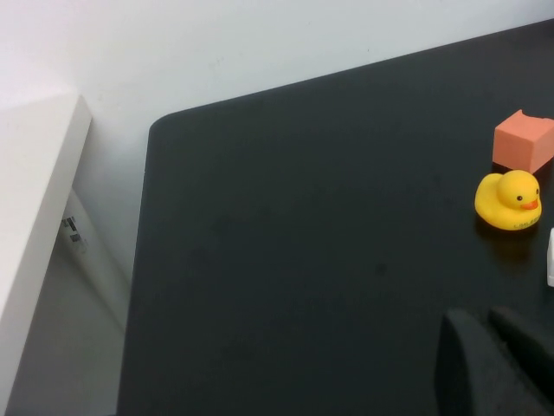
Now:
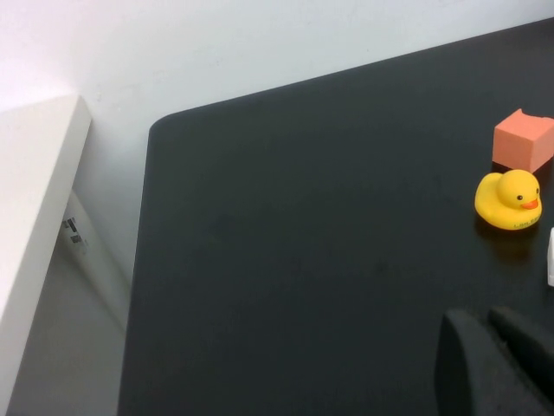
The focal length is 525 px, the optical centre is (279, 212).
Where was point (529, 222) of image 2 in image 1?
[529, 222]
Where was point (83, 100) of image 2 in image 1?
[83, 99]
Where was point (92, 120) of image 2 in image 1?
[92, 118]
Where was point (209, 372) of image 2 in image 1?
[208, 371]
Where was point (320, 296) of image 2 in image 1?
[320, 296]
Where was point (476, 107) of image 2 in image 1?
[476, 107]
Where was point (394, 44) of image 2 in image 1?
[395, 45]
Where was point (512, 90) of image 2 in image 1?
[513, 91]
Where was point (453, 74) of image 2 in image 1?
[453, 74]
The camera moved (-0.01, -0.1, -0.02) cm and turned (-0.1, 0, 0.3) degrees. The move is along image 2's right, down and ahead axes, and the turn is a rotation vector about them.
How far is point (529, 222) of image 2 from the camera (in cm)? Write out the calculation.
Same point in image 1: (529, 222)
Lens distortion: small
Without the rotation = (529, 222) rotated by (0.1, 0, -0.3) degrees = (529, 220)
Parallax in y = 220 - 222 = -2 px, too small to triangulate
Depth ≈ 42.8 cm
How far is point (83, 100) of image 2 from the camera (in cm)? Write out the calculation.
Same point in image 1: (83, 99)
Lens distortion: small
Without the rotation = (83, 99) rotated by (0.1, 0, -0.3) degrees = (82, 99)
Parallax in x = 82 - 83 = -1 px, too small to triangulate
Depth ≈ 69.7 cm
